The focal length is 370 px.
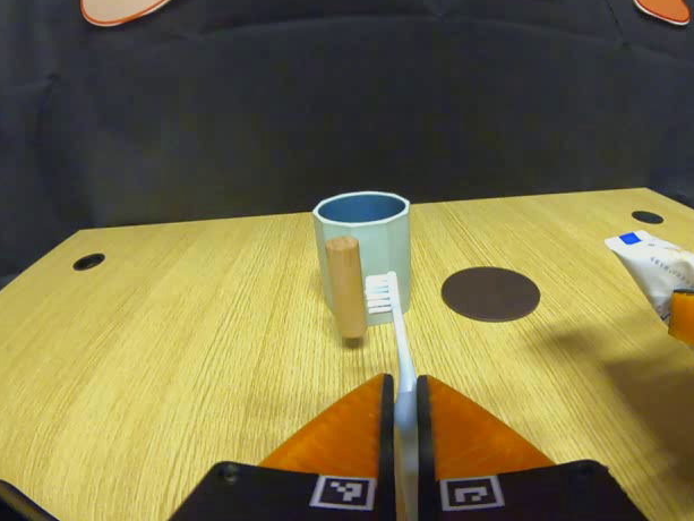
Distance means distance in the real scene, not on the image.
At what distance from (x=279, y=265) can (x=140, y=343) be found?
0.196 metres

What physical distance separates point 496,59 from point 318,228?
38.9 centimetres

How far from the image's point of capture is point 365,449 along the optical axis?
0.093 m

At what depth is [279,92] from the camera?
17.93 inches

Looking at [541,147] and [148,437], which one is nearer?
[148,437]

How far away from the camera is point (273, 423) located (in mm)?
226

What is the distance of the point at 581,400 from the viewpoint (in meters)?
0.198

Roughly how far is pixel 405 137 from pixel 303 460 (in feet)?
1.635

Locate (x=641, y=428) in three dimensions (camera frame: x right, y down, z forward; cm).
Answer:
(18.8, 13.9, 15.8)

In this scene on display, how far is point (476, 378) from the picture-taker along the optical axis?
241mm

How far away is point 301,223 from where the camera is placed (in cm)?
54.0

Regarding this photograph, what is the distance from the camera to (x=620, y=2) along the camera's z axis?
0.298 m

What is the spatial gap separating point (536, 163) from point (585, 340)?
1.266ft

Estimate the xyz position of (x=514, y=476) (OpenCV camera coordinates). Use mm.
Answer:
(38, 62, 67)

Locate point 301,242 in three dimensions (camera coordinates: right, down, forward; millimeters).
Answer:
(-61, -26, 481)

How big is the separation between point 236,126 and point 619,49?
2.079ft

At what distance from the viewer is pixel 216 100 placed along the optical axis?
1.514 ft

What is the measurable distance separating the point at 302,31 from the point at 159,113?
0.265 metres

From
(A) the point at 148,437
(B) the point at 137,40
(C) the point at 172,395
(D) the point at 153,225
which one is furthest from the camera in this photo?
(D) the point at 153,225

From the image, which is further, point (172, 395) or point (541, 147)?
point (541, 147)

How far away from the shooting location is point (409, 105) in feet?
1.523

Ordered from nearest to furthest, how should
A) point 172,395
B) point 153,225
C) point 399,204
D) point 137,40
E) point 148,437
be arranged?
point 148,437, point 172,395, point 399,204, point 137,40, point 153,225

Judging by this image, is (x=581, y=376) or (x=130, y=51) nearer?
(x=581, y=376)
